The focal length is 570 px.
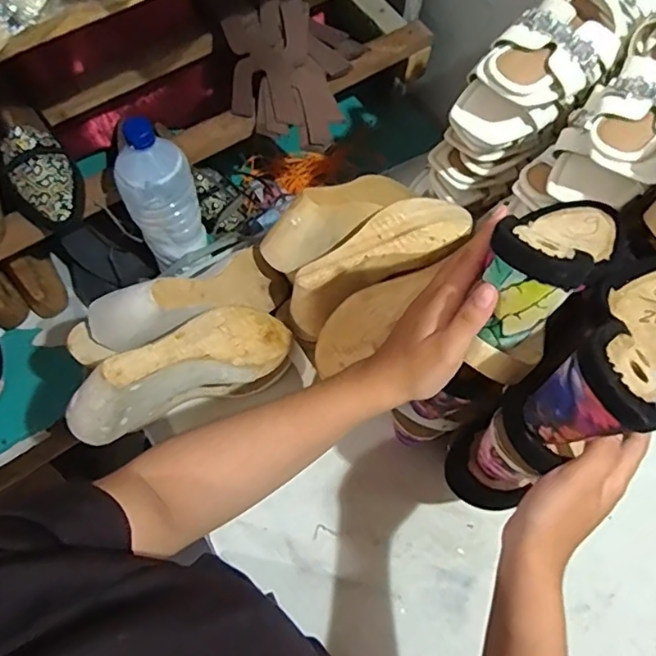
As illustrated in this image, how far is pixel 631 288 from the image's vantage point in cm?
46.5

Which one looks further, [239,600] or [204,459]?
[204,459]

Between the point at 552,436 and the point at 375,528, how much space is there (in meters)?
0.284

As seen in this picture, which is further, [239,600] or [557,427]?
[557,427]

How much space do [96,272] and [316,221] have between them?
42.0 centimetres

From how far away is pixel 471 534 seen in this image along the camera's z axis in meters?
0.599

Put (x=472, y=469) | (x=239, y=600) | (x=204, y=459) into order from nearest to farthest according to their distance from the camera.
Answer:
(x=239, y=600) → (x=204, y=459) → (x=472, y=469)

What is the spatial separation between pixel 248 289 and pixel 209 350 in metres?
0.113

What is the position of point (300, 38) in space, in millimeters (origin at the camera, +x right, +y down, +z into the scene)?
(-38, -395, 780)

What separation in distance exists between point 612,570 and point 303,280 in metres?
0.433

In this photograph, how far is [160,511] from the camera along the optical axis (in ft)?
1.287

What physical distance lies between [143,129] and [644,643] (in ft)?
2.364

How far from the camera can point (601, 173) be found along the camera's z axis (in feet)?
1.793

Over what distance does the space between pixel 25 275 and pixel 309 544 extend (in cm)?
52.7

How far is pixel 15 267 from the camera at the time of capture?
77.4 cm

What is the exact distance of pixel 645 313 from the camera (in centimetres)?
45.9

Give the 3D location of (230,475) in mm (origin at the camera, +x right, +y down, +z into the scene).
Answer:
(-70, 105, 406)

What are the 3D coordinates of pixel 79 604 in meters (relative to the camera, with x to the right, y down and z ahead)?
(-0.116, 0.129, 0.264)

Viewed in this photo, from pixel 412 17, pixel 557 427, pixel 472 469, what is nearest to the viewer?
pixel 557 427

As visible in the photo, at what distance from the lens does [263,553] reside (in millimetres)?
569

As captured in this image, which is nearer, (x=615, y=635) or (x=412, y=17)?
(x=615, y=635)

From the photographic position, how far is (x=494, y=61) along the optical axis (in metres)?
0.549

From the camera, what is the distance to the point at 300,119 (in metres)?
0.773
